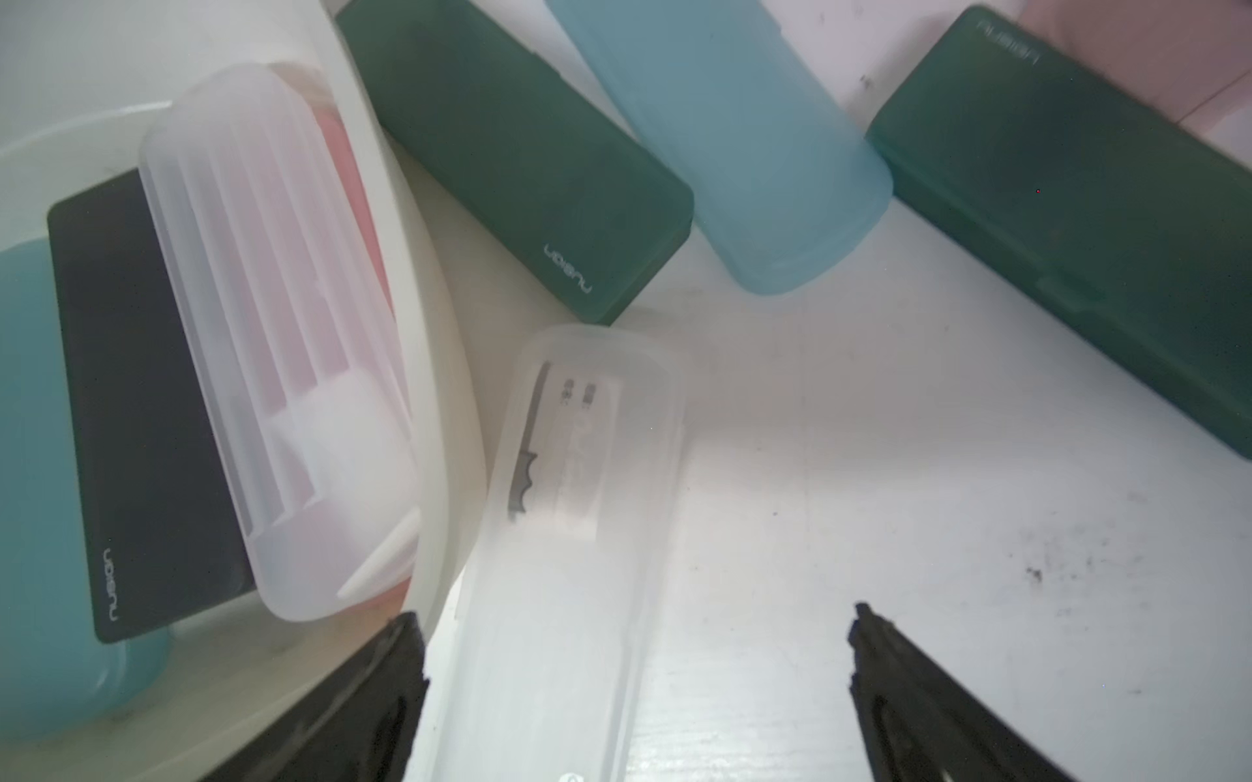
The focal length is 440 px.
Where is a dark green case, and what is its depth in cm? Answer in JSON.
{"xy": [1097, 204], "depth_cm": 16.6}
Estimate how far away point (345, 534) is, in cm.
15.5
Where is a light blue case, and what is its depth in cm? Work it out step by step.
Position in the image: (719, 99)
Edges: (656, 155), (798, 58)
Apparent size = sqrt((798 - 656)^2 + (155 - 58)^2) = 172 px
Actual size: about 7.4 cm
Depth = focal length * actual size / apparent size = 440 * 7.4 / 172 = 18.9 cm
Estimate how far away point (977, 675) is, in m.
0.17
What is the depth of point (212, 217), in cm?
18.2
